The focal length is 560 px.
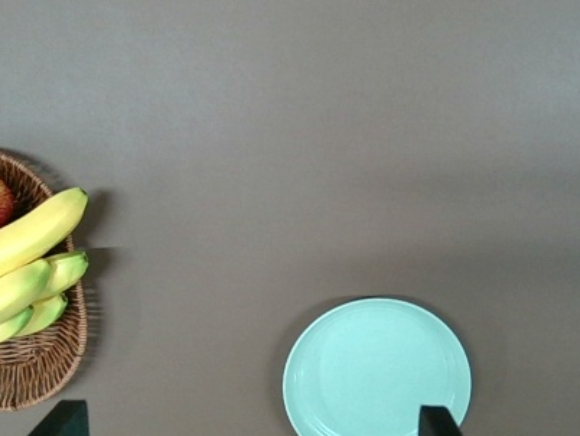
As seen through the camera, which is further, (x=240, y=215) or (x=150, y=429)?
(x=150, y=429)

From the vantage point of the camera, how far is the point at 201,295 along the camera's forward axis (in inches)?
23.61

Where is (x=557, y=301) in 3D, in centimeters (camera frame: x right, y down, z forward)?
(28.7, 8.9, 59.7)

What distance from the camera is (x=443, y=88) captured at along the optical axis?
22.17 inches

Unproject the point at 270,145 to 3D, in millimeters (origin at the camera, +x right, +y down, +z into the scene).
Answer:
(-20, -74, 574)

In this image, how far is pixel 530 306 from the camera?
0.598 metres

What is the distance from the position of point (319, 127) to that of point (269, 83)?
6.8cm

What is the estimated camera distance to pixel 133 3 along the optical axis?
1.810 feet

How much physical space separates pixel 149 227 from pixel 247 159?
126mm

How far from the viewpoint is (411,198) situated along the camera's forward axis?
58.1cm

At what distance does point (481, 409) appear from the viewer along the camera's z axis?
616 mm

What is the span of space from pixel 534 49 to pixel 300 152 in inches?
10.00

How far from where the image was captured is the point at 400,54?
0.558 m

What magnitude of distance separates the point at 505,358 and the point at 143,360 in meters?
0.397

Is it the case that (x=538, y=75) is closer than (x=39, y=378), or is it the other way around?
(x=538, y=75)

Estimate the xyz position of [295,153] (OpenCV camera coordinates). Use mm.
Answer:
(5, -66, 575)

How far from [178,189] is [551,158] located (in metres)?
0.387

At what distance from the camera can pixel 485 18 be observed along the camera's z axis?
1.811 ft

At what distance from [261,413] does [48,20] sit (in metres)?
0.468

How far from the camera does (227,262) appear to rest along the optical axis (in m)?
0.594

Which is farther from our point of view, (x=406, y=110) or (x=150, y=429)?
(x=150, y=429)
